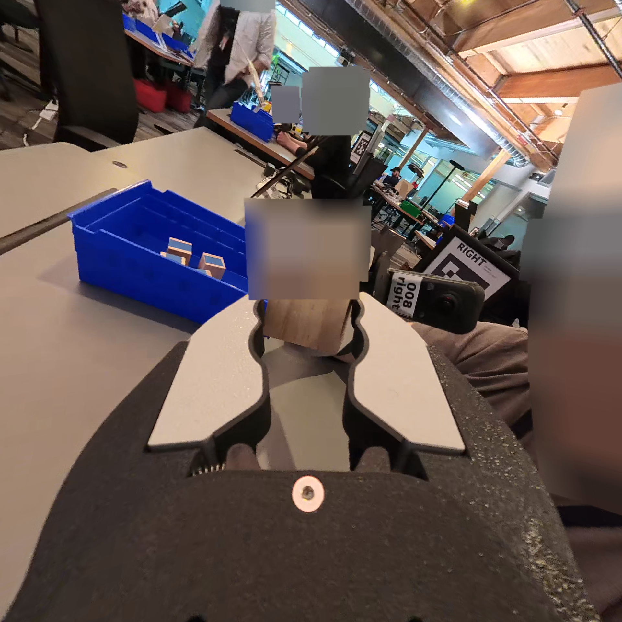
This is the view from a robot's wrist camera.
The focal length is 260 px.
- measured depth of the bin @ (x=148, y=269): 356 mm
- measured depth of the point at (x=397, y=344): 93 mm
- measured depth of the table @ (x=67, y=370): 285 mm
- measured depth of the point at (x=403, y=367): 84 mm
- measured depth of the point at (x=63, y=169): 539 mm
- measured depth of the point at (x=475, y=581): 40 mm
